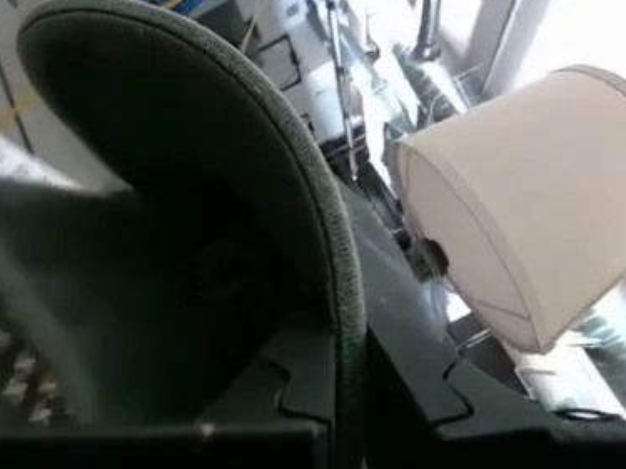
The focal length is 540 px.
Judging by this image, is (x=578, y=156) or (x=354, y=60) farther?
(x=354, y=60)

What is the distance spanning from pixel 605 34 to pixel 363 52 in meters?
2.696

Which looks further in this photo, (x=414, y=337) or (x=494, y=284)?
(x=494, y=284)

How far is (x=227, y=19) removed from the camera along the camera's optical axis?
182.16 inches

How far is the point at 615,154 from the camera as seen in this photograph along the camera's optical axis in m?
0.497

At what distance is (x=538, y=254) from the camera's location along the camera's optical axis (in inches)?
19.09

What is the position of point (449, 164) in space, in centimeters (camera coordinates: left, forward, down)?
(-12.2, 49.0, -6.3)

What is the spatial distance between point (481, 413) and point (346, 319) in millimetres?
30

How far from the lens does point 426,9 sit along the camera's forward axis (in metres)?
4.648

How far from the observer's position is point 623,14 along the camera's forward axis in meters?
3.041

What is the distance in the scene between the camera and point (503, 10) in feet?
13.284

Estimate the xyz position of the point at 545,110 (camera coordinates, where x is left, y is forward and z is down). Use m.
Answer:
(-0.216, 0.511, -0.116)

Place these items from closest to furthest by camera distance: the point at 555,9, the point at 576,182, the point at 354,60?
the point at 576,182 → the point at 555,9 → the point at 354,60

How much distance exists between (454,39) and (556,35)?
4.385 feet

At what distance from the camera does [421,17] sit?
4799 mm

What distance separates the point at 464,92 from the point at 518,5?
4.422 ft

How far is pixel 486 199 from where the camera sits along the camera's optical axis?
48.0 cm

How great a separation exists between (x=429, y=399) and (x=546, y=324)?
0.483 m

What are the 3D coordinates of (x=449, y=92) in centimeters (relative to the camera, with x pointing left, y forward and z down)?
(-129.3, 515.2, -135.1)

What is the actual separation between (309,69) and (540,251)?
5340 mm

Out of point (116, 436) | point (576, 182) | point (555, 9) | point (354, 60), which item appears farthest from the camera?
point (354, 60)

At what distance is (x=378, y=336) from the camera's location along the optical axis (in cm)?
8.4

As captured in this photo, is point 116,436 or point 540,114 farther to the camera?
point 540,114
